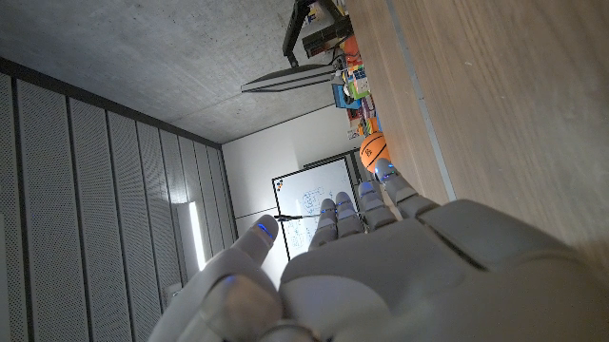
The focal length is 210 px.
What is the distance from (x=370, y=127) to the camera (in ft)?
2.582

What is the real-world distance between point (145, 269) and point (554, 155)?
191.0cm

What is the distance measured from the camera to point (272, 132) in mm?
2565

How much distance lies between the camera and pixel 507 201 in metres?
0.163

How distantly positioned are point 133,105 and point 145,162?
402 mm

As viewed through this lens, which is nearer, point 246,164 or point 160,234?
point 160,234

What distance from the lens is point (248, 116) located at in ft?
7.245

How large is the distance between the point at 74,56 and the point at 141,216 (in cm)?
93.1

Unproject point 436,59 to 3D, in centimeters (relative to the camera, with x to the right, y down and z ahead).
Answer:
(13.2, -11.4, 21.3)

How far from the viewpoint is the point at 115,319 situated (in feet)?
4.013

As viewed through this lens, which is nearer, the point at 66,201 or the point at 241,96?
the point at 66,201

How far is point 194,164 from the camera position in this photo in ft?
7.107

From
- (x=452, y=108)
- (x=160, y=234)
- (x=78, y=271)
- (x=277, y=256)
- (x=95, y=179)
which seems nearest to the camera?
(x=452, y=108)

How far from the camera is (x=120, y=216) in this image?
4.528 feet

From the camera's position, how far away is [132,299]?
133.2 cm

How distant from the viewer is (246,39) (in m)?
1.314

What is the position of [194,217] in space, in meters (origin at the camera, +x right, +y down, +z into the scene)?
(-0.967, 0.285, 1.838)

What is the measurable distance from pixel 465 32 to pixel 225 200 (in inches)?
102.51

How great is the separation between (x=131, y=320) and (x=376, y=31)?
183.4 centimetres

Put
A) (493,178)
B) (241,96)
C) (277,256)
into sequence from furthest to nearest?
(277,256) > (241,96) > (493,178)

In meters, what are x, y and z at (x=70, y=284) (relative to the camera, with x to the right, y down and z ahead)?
(-1.198, 0.484, 1.078)

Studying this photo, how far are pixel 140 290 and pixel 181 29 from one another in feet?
4.899

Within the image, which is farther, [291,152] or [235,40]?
[291,152]
